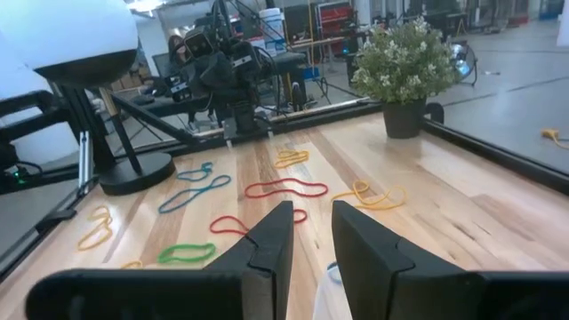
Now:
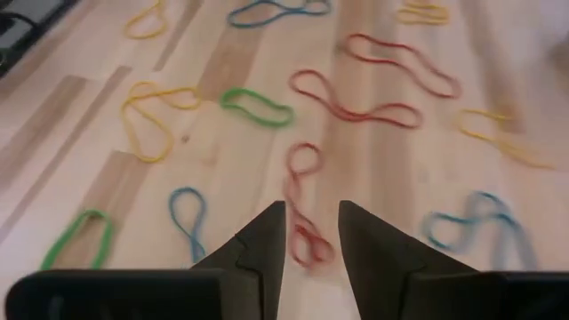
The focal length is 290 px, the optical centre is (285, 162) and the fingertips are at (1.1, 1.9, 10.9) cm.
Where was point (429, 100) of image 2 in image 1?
[309, 201]
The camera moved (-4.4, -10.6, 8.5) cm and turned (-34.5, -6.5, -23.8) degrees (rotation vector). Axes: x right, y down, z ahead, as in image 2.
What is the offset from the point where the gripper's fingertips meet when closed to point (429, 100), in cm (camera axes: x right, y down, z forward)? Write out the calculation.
Same point in image 1: (309, 201)
Lens distortion: small
With the camera's turn undone = (309, 201) rotated by (34.5, 6.5, 23.8) degrees = (366, 36)
Parallax in y = 36 - 100 = -64 px
Pixels from centre = 36 - 162 = -126 px
Depth = (focal length * move down - pixels from centre * move ahead) / parallax = (290 * (-10.6) - (-126) * 8.5) / (-64) = (-3074 - (-1071)) / (-64) = -2003 / (-64) = 31.3 cm
Right of the camera = (x - centre x) * depth / focal length = (429 - 285) * 31.3 / 290 = 15.5 cm
Down from the camera = (y - centre y) * depth / focal length = (100 - 162) * 31.3 / 290 = -6.7 cm
Offset = (right, down, depth) - fingertips = (15.5, -6.7, 31.3) - (1.1, 1.9, 10.9) = (14.4, -8.6, 20.4) cm
Between the fingers? no
